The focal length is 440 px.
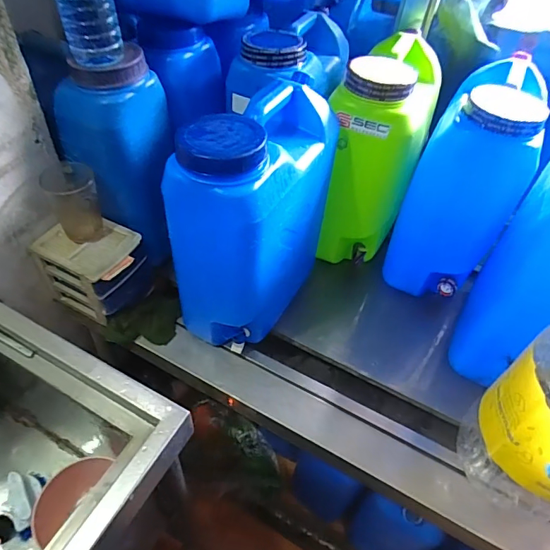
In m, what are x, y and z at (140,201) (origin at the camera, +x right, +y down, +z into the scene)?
(-0.265, -0.143, 0.856)

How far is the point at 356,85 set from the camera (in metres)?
0.761

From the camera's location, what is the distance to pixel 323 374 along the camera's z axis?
942 millimetres

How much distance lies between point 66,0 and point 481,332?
849mm

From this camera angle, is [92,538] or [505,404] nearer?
[92,538]

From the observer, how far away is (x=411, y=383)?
2.818 ft

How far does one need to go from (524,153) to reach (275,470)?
1.096 meters

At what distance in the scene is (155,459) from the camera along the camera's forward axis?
0.472m

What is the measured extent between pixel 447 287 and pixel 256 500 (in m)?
0.894

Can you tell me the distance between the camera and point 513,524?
0.715 metres

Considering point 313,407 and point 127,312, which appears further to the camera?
point 127,312

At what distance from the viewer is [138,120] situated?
0.773 meters

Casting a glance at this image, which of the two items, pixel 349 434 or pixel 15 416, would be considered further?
pixel 15 416

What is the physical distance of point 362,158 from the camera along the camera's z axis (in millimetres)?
824

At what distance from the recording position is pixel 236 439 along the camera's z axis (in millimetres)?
1373

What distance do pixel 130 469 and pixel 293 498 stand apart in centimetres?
99.8

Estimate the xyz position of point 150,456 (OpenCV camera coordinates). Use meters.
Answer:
(-0.138, 0.200, 0.470)

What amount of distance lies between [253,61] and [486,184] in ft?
1.543

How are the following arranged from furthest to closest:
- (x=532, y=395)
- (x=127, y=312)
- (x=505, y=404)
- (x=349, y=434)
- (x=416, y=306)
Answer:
(x=416, y=306)
(x=127, y=312)
(x=349, y=434)
(x=505, y=404)
(x=532, y=395)

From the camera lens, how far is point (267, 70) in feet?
2.635

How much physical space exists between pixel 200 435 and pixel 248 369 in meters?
0.666

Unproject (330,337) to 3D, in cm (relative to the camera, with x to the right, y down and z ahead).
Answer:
(11.8, 13.6, 93.7)

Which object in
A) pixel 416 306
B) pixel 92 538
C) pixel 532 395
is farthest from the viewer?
pixel 416 306
